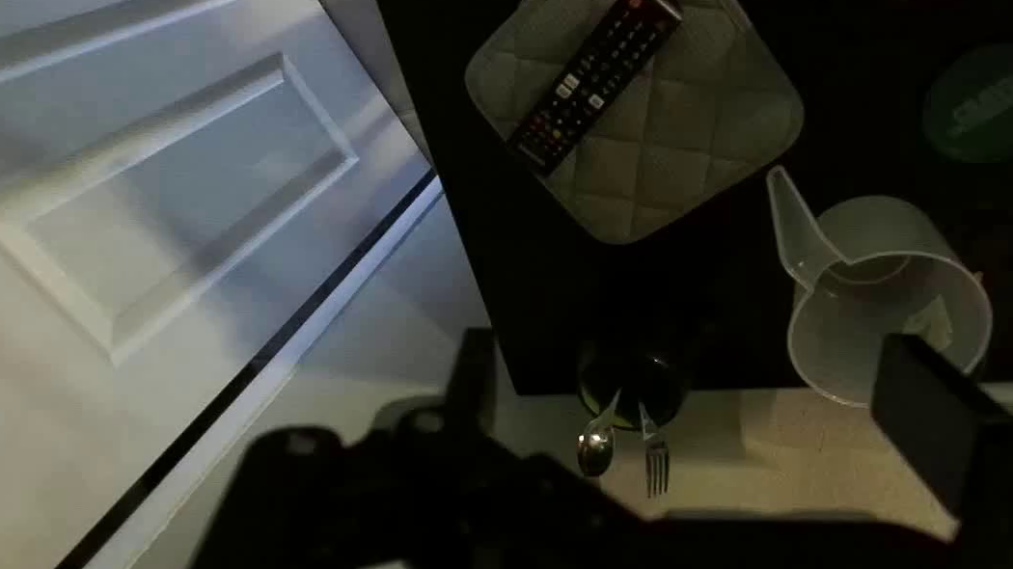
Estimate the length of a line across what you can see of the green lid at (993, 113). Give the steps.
Physical size ≈ 8.5 cm
Endpoints: (993, 44), (993, 163)
Size in the image = 163 - 44 = 119 px
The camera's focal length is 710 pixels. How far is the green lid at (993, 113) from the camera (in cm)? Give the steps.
Distance = focal length · physical size / size in the image = 710 · 8.5 / 119 = 50.7 cm
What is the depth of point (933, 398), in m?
0.136
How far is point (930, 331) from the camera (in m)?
0.533
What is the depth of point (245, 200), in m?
1.060
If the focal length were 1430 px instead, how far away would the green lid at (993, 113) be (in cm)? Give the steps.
Distance = focal length · physical size / size in the image = 1430 · 8.5 / 119 = 102.1 cm
